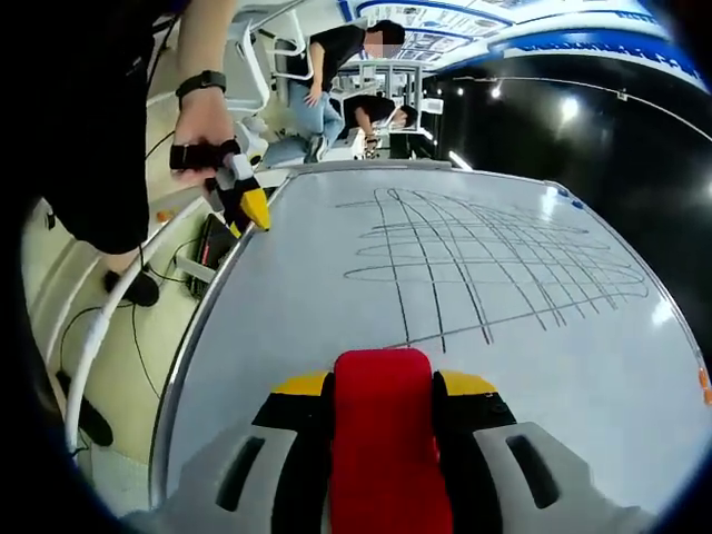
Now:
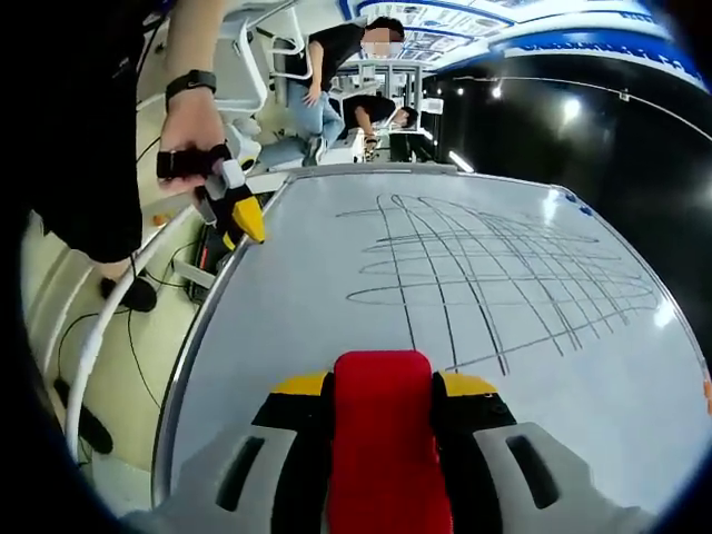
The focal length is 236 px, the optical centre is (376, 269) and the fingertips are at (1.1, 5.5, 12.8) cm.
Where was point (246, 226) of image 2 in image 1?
[253, 214]
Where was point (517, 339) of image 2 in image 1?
[501, 313]
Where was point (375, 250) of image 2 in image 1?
[370, 236]
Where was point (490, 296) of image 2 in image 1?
[476, 276]
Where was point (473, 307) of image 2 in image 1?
[460, 285]
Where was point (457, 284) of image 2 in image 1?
[446, 265]
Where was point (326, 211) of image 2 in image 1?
[326, 203]
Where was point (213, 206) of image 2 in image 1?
[221, 197]
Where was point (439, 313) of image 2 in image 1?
[428, 288]
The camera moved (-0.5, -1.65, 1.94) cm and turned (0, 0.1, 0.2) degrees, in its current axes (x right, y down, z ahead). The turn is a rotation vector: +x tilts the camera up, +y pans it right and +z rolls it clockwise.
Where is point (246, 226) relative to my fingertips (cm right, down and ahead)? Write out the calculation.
Same point in image 1: (253, 214)
Lens distortion: too large to triangulate
Depth ≈ 22.1 cm
Right of the camera ≈ -13.9 cm
Down from the camera ≈ -4.6 cm
Offset = (right, down, depth) - fingertips = (-13.9, -4.6, 22.1) - (1.1, 5.5, 12.8) = (-15.0, -10.1, 9.3) cm
Between the fingers? no
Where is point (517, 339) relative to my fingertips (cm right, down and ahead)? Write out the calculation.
Same point in image 1: (501, 313)
Lens distortion: too large to triangulate
Depth ≈ 14.3 cm
Right of the camera ≈ 10.2 cm
Down from the camera ≈ 5.1 cm
Offset = (right, down, depth) - fingertips = (10.2, 5.1, 14.3) - (1.1, 5.5, 12.8) = (9.1, -0.4, 1.5) cm
Between the fingers? no
